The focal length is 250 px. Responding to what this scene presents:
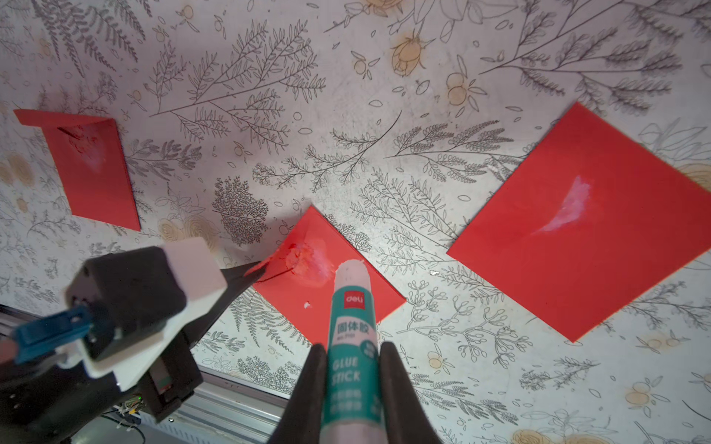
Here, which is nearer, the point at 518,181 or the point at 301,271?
the point at 518,181

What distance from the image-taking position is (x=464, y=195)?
0.174 meters

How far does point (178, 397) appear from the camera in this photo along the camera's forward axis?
0.519 ft

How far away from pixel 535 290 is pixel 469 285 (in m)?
0.043

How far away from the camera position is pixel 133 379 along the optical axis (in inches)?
5.49

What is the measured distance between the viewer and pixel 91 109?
242mm

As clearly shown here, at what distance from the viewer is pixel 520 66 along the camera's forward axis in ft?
0.469

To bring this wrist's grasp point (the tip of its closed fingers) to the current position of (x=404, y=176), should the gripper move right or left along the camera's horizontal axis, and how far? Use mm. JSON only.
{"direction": "right", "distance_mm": 38}

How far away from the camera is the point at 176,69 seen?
204mm

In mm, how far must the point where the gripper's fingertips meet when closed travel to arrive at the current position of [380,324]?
141

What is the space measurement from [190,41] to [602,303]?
350 millimetres

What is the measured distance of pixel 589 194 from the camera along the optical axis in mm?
153

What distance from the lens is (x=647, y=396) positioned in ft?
0.597

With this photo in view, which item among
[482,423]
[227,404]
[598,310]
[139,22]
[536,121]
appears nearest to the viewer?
[536,121]

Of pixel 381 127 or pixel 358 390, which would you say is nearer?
pixel 358 390

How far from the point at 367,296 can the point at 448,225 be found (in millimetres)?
103

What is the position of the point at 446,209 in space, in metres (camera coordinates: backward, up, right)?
(-0.180, 0.005, 0.068)

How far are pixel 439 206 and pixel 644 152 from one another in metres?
0.112

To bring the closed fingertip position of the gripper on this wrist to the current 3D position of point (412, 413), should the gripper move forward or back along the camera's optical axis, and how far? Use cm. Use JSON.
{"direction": "back", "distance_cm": 3.2}

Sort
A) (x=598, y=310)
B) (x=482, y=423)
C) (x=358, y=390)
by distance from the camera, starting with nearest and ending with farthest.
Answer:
1. (x=358, y=390)
2. (x=598, y=310)
3. (x=482, y=423)

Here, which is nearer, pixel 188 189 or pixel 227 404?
pixel 188 189

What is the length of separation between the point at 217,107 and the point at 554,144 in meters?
0.242

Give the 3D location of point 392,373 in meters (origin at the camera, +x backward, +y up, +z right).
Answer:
(-0.077, -0.045, 0.013)

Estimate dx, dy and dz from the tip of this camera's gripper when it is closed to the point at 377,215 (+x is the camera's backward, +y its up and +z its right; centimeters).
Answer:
(-10.1, 5.2, 2.0)

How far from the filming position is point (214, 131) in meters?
0.212

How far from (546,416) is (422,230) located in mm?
186

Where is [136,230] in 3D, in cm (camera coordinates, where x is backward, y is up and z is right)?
(-27.9, -1.3, -24.2)
